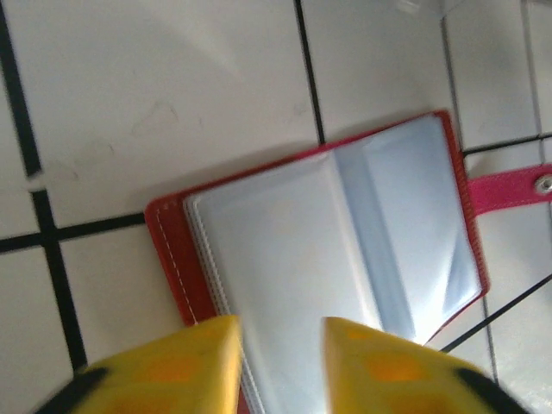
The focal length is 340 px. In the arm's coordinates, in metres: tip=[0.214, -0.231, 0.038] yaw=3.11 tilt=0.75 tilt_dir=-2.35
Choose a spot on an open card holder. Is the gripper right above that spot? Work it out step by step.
Open card holder: at (345, 233)
Where the gripper would land: (246, 317)
Offset right in the picture ≈ 0.040 m
Offset up in the picture ≈ 0.026 m
Picture right, in the arm's axes = (cos(yaw), sin(yaw)) = (cos(3.11), sin(3.11)) = (-1.000, 0.032)
Picture up, in the arm's axes = (-sin(yaw), cos(yaw)) = (-0.032, -1.000)
Move = offset right × picture right + offset up × picture up = 0.040 × (-1.000, 0.032) + 0.026 × (-0.032, -1.000) = (-0.041, -0.025) m
Target = tip + move = (0.214, -0.231) + (-0.041, -0.025) = (0.173, -0.256) m
Length of the move = √((-0.041)² + (-0.025)²) = 0.048 m
Lined up (within 0.02 m)? 0.048 ≥ 0.02, so no
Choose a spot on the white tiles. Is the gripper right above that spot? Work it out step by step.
White tiles: at (155, 103)
Where the gripper would land: (246, 317)
Offset right in the picture ≈ -0.028 m
Offset up in the picture ≈ 0.067 m
Picture right, in the arm's axes = (cos(yaw), sin(yaw)) = (cos(3.11), sin(3.11)) = (-1.000, 0.032)
Picture up, in the arm's axes = (-sin(yaw), cos(yaw)) = (-0.032, -1.000)
Move = offset right × picture right + offset up × picture up = -0.028 × (-1.000, 0.032) + 0.067 × (-0.032, -1.000) = (0.026, -0.068) m
Target = tip + move = (0.214, -0.231) + (0.026, -0.068) = (0.240, -0.299) m
Length of the move = √(0.026² + (-0.068)²) = 0.073 m
Lined up (within 0.02 m)? 0.073 ≥ 0.02, so no
